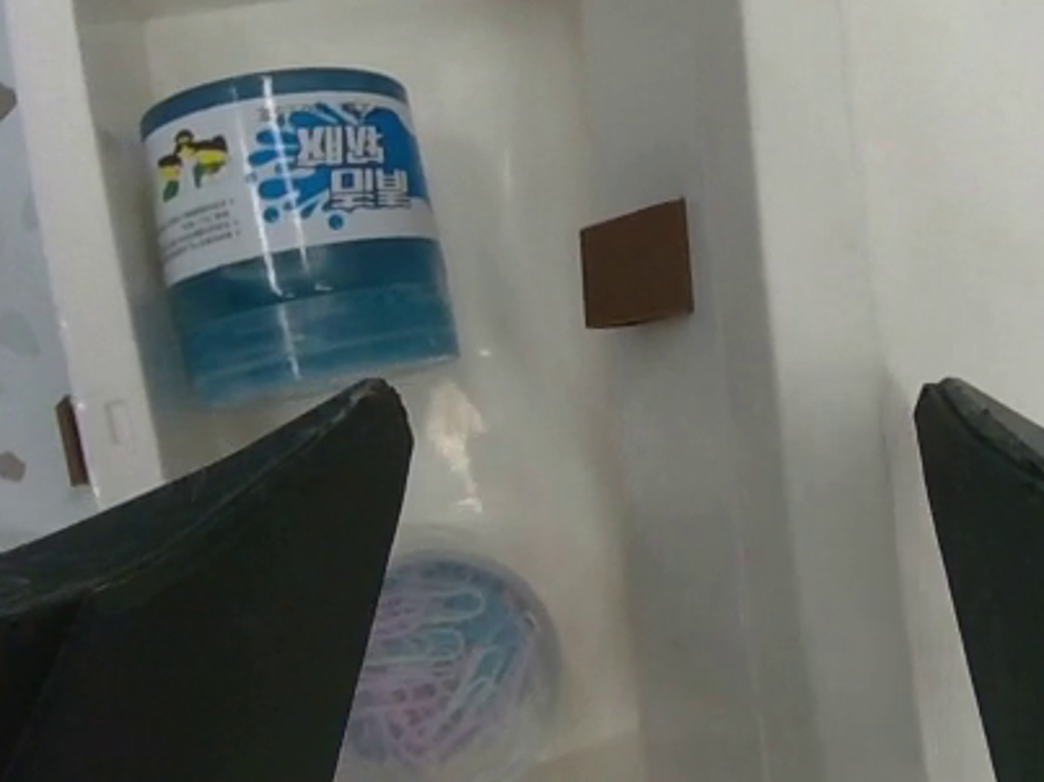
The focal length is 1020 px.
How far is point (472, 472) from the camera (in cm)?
29.1
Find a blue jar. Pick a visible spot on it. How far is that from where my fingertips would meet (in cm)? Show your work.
Where the fingertips would meet: at (658, 397), depth ≈ 14.9 cm
Blue jar: at (299, 244), depth ≈ 22.6 cm
Ahead = object depth - fingertip depth = 22.6 - 14.9 = 7.7 cm
Right of the fingertips ≈ -8.1 cm
Down from the fingertips ≈ -2.5 cm
Straight-line distance = √(ahead² + right² + down²) = √(7.7² + (-8.1)² + (-2.5)²) = 11.5 cm
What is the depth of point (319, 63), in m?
0.29
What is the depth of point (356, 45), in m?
0.30
